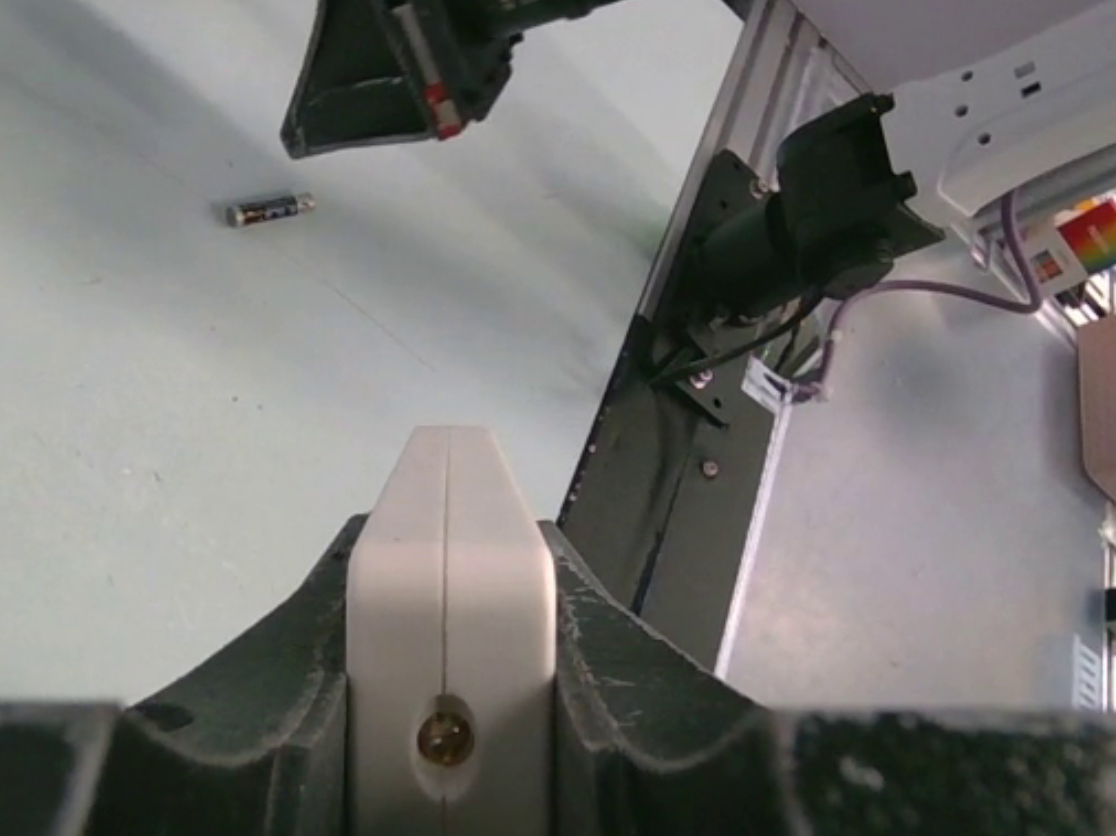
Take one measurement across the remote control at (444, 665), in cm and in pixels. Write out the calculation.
Physical size ≈ 1.9 cm
Edge pixels: (347, 663), (554, 668)
Apparent size = √((554 − 347)² + (668 − 663)²) = 207 px
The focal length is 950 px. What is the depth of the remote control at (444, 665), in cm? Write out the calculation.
Depth = focal length × physical size / apparent size = 950 × 1.9 / 207 = 8.7 cm
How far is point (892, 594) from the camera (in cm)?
61.6
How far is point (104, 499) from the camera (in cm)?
36.7
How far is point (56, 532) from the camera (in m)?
0.355
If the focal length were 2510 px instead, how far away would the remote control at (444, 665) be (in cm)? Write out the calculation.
Depth = focal length × physical size / apparent size = 2510 × 1.9 / 207 = 23.0 cm
